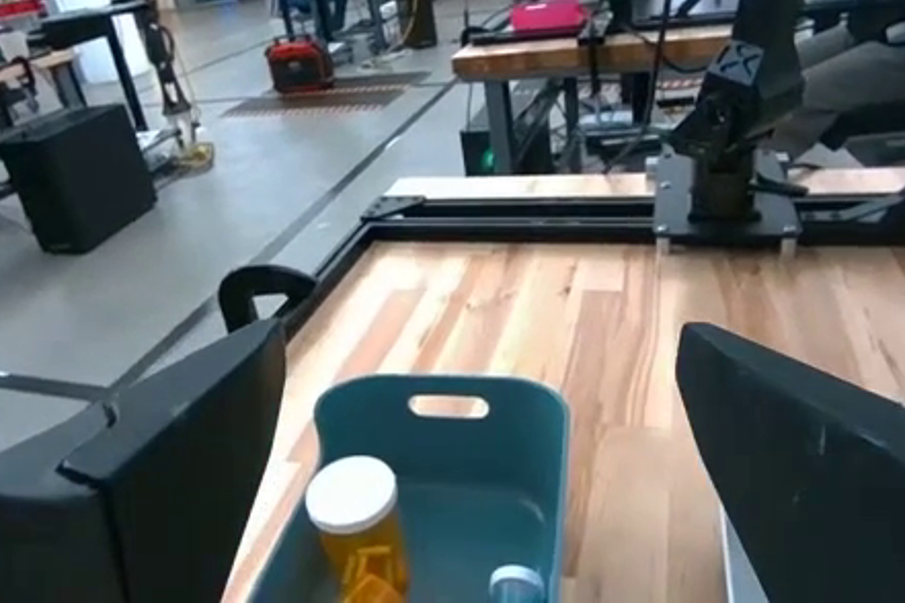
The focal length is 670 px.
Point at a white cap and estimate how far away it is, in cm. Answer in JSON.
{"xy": [351, 497], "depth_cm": 31.8}
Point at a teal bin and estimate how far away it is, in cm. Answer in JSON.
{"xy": [479, 468], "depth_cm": 39.8}
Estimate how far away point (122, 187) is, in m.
3.366
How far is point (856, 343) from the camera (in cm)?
47.8
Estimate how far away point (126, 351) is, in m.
2.308
